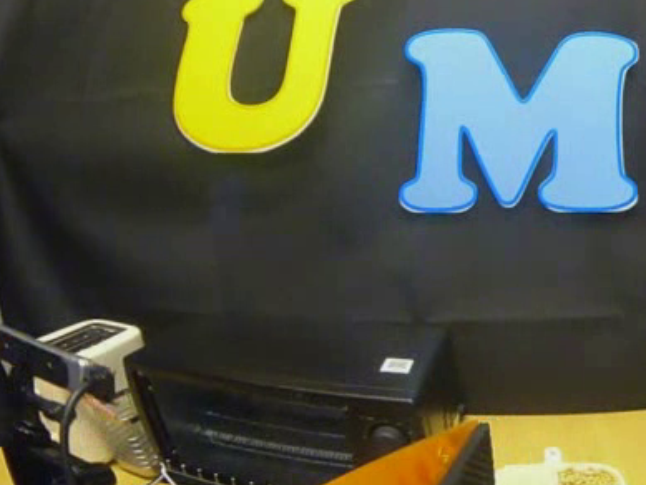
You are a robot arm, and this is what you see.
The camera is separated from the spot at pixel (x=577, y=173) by 23.5 in.
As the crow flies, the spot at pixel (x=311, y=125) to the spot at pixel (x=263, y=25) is 7.6 in.
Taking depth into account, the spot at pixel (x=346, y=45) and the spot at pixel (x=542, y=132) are 11.8 in apart.
